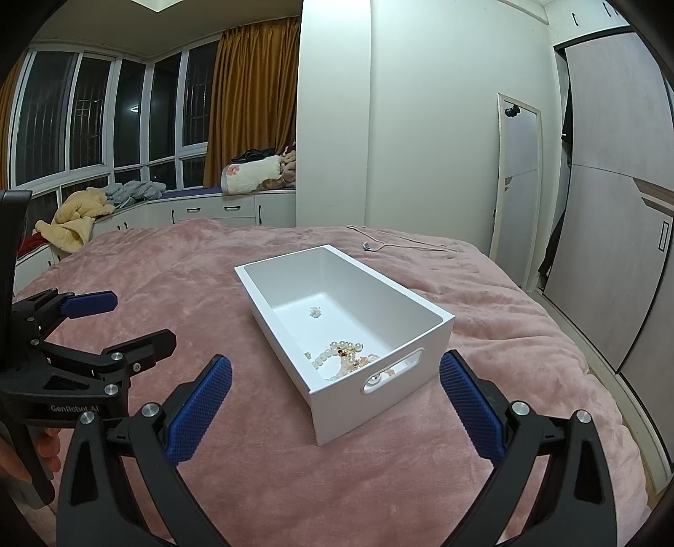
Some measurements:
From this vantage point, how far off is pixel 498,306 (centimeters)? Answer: 42.7 centimeters
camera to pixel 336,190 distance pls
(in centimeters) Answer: 134.2 centimeters
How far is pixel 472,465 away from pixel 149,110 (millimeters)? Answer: 3534 millimeters
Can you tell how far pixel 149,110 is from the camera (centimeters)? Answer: 187.0 centimeters
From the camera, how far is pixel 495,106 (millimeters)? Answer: 1100 millimeters
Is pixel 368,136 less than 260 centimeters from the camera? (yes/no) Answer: yes
